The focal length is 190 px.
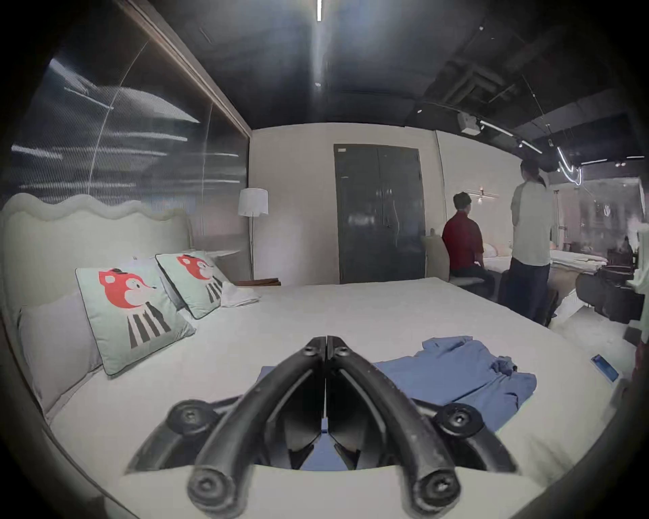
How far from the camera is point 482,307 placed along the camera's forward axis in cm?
69.3

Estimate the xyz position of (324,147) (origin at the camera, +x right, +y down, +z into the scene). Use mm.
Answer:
(-7, -1742, 2663)

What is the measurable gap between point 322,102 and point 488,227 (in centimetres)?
360.4

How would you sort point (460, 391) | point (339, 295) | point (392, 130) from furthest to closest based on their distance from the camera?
point (392, 130) → point (339, 295) → point (460, 391)

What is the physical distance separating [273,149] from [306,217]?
124.5cm

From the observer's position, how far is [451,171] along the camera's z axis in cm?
266.5

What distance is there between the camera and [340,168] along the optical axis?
2707 mm

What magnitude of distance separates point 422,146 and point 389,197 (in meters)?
1.193

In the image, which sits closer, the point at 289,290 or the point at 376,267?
the point at 289,290

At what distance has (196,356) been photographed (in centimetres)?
45.9

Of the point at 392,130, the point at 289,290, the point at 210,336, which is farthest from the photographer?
the point at 392,130

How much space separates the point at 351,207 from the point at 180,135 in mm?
2355

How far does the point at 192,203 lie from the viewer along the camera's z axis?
1424 mm

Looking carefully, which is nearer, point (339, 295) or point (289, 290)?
point (339, 295)

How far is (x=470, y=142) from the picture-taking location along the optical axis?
2577 mm

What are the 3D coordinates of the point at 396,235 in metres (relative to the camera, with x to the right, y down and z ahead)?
(1.111, -0.379, 2.833)

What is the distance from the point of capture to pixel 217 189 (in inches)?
73.85

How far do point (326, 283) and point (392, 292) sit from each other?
6.162 feet

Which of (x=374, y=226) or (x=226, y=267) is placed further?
(x=374, y=226)

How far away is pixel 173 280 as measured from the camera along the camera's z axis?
74.4 cm

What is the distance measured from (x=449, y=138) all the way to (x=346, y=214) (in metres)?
2.517

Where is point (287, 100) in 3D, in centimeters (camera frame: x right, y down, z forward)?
(-53.1, -227.4, 210.0)

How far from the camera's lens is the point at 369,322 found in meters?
0.710
